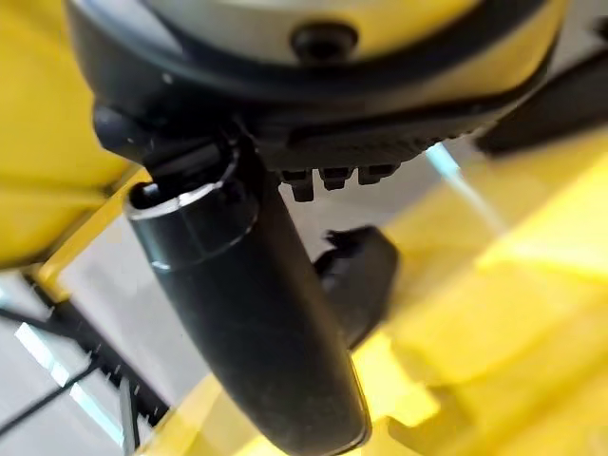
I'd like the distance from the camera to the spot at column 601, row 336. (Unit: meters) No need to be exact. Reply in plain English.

Estimated at 0.10 m.

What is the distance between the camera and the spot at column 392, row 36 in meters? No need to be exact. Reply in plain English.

About 0.04 m from the camera.

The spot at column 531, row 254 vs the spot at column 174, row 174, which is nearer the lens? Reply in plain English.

The spot at column 174, row 174 is the nearer one.

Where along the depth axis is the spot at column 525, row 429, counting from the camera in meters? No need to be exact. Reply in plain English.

0.10 m or so.

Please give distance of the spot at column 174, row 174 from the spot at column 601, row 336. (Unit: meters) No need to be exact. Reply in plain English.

My estimate is 0.15 m.

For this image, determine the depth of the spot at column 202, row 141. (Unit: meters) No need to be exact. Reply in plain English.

0.05 m or so.

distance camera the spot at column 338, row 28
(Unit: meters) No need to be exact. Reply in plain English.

Roughly 0.04 m from the viewpoint.

